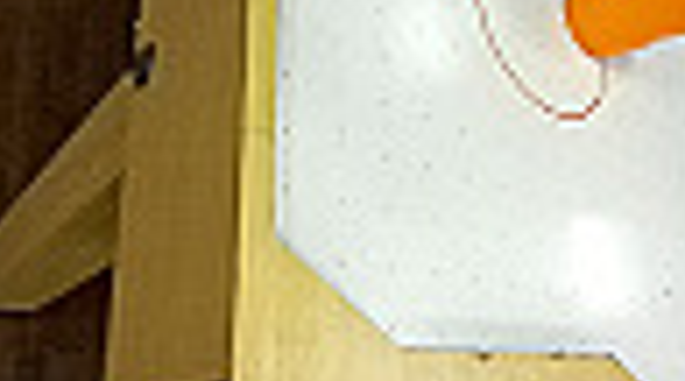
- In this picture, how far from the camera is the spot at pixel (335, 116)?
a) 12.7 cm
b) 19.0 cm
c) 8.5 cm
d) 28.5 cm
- d
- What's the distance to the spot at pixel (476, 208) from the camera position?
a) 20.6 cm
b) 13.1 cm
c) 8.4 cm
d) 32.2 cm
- d
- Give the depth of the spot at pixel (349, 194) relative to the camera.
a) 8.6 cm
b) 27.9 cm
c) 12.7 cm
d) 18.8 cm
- b
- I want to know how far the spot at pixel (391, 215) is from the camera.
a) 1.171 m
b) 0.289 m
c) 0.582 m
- b
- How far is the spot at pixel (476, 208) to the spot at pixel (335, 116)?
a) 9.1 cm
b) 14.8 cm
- a
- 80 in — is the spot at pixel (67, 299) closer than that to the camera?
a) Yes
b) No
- a
